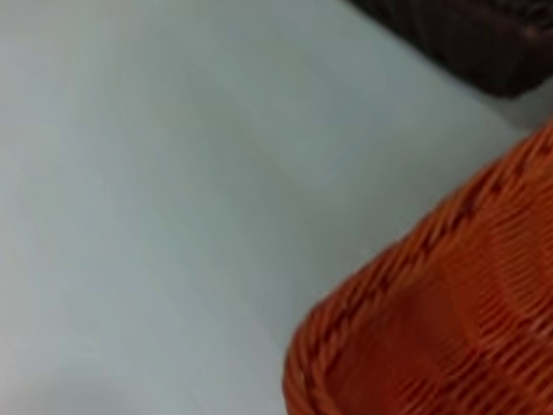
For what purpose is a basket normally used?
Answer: Holding or carrying items.
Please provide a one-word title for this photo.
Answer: Wickerwork
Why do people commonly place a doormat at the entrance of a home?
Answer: A doormat allows people to wipe dirt and moisture from their shoes before entering.
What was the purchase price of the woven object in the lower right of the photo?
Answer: The photo cannot show its price.
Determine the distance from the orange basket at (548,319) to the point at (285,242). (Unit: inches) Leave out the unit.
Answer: 4.8
